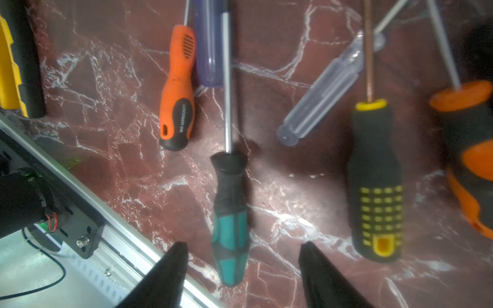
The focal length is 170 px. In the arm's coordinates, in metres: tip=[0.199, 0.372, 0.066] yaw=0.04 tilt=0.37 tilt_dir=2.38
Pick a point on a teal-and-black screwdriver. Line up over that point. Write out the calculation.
Teal-and-black screwdriver: pixel (230, 234)
Going straight down, the gripper lands at: (260, 202)
Offset right in the picture ~ -0.016 m
Offset up in the picture ~ -0.009 m
Picture right, in the arm's axes = (cos(yaw), sin(yaw)) = (cos(0.04), sin(0.04)) = (0.999, 0.040)
Picture up, in the arm's axes = (-sin(yaw), cos(yaw)) = (-0.040, 0.999)
Move = offset right * picture right + offset up * picture up = -0.016 * (0.999, 0.040) + (-0.009) * (-0.040, 0.999) = (-0.016, -0.010) m
Goal = tip + move = (0.199, 0.372) + (-0.016, -0.010) = (0.183, 0.362) m
Length of the move = sqrt((-0.016)**2 + (-0.010)**2) = 0.019 m
Lined up before moving (within 0.02 m)? 0.019 < 0.02, so yes
